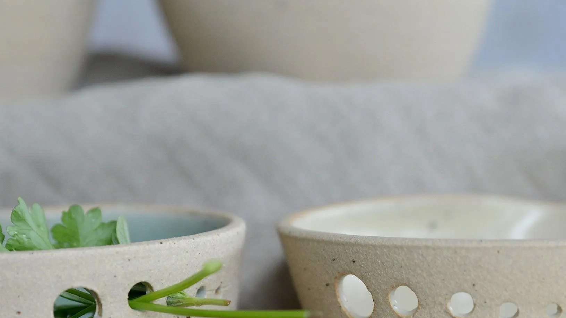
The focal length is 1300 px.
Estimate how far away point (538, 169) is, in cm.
44.5
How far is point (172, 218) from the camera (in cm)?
40.6
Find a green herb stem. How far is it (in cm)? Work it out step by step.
Pixel: (222, 313)
Endpoints: (128, 303), (309, 316)
Apparent span = √((309 − 128)² + (316 − 303)²) = 181 px
Physical span ≈ 4.5 cm
Depth = focal length × physical span ÷ apparent span = 1300 × 4.5 ÷ 181 = 32.3 cm
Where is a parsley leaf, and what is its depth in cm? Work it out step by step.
Pixel: (88, 229)
Endpoints: (51, 229), (127, 230)
Apparent span = √((127 − 51)² + (230 − 229)²) = 76 px
Physical span ≈ 2.2 cm
Depth = focal length × physical span ÷ apparent span = 1300 × 2.2 ÷ 76 = 37.6 cm
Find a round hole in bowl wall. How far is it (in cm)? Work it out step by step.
Pixel: (77, 310)
Endpoints: (53, 315), (101, 303)
Apparent span = √((101 − 53)² + (315 − 303)²) = 49 px
Physical span ≈ 1.3 cm
Depth = focal length × physical span ÷ apparent span = 1300 × 1.3 ÷ 49 = 34.5 cm
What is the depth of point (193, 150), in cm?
44.4
